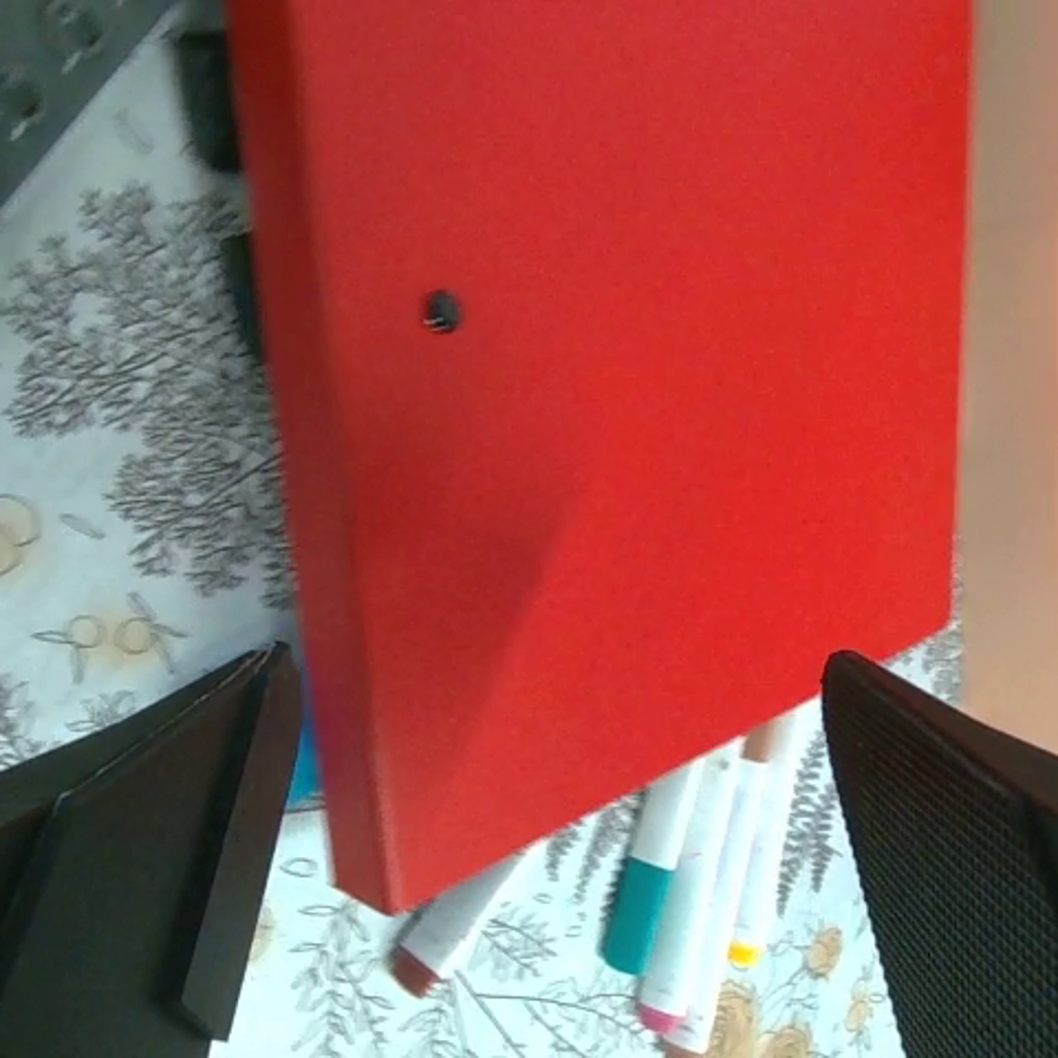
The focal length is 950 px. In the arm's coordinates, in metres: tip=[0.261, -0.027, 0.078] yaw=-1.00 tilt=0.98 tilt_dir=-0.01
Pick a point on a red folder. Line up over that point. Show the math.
Red folder: pixel (613, 199)
Going straight down, the gripper lands at: (435, 624)
Offset right in the picture ≈ 0.046 m
Offset up in the picture ≈ 0.085 m
Picture right, in the arm's axes = (cos(yaw), sin(yaw)) = (cos(-1.00), sin(-1.00)) = (0.540, -0.841)
Picture up, in the arm's axes = (-sin(yaw), cos(yaw)) = (0.841, 0.540)
Move = offset right × picture right + offset up × picture up = 0.046 × (0.540, -0.841) + 0.085 × (0.841, 0.540) = (0.096, 0.007) m
Goal = tip + move = (0.261, -0.027) + (0.096, 0.007) = (0.357, -0.020) m
Length of the move = √(0.096² + 0.007²) = 0.096 m
Lined up before moving (within 0.02 m)? 0.096 ≥ 0.02, so no
